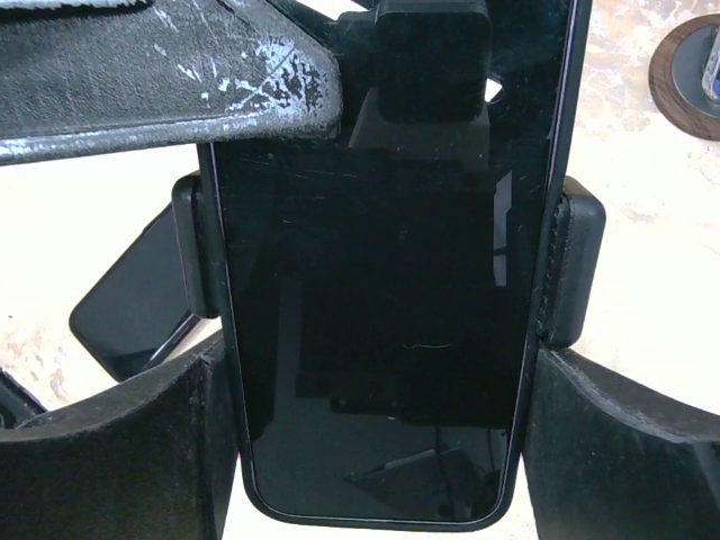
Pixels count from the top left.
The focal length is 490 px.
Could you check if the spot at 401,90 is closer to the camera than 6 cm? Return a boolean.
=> false
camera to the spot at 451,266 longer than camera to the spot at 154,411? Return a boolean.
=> true
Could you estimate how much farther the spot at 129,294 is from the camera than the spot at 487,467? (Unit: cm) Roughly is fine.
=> The spot at 129,294 sits 23 cm further back.
